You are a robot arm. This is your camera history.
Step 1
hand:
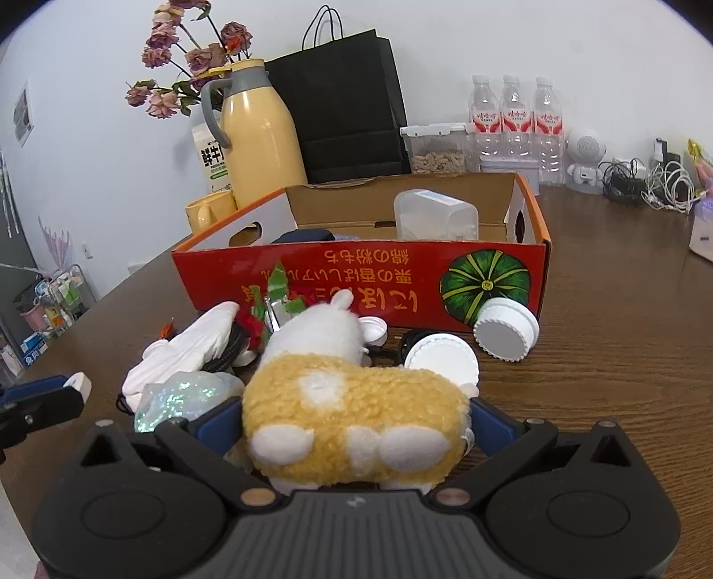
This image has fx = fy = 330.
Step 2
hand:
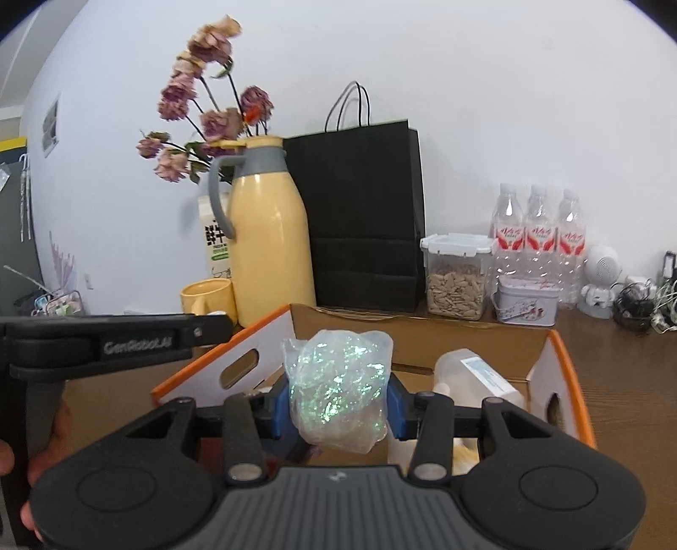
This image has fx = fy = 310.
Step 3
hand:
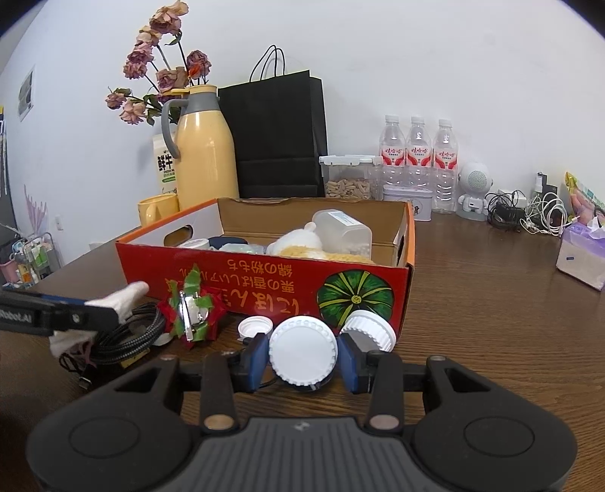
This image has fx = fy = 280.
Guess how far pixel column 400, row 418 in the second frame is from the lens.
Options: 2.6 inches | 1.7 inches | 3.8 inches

3.8 inches

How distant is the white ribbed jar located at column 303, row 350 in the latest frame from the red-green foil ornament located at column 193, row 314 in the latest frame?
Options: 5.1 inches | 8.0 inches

5.1 inches

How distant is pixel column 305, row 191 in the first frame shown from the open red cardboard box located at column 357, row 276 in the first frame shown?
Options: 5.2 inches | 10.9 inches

10.9 inches

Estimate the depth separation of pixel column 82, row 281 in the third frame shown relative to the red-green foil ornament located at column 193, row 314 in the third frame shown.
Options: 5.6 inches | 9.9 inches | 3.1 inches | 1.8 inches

5.6 inches

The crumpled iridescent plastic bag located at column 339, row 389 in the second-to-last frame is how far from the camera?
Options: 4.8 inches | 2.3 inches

4.8 inches

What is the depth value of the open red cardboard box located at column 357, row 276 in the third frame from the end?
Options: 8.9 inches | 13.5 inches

8.9 inches

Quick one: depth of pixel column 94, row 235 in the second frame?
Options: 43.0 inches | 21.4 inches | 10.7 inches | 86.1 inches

43.0 inches

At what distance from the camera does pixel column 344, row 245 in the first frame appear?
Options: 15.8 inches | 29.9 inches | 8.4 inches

8.4 inches

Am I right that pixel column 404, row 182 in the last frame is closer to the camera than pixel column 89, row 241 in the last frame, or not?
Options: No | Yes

Yes

